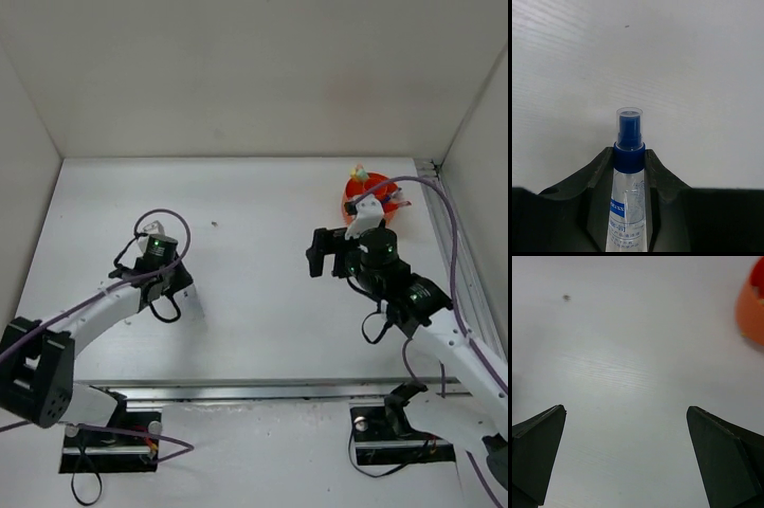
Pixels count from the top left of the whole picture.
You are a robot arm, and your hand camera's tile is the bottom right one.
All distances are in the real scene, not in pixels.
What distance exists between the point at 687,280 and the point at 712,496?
43.6 centimetres

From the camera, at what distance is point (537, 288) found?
0.479 m

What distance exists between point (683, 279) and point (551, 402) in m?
0.373

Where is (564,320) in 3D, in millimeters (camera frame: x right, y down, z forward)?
(-161, -134, 443)

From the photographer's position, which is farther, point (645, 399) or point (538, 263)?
point (538, 263)

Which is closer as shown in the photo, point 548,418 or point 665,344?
point 548,418

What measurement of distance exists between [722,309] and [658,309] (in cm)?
12.4

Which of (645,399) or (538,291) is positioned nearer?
(645,399)

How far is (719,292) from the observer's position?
1.396 ft

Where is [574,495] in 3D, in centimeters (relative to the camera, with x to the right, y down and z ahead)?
(-10.6, 19.1, 33.9)

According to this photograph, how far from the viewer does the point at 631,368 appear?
15.58 inches

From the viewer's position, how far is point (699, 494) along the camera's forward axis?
0.324m

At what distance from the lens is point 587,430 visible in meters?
0.368

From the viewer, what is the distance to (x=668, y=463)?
34.1 cm

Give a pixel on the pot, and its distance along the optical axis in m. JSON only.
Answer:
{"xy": [760, 321], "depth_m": 0.323}

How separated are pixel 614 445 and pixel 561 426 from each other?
0.229m

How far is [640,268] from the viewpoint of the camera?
1.521 feet

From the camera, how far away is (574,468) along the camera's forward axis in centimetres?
35.1
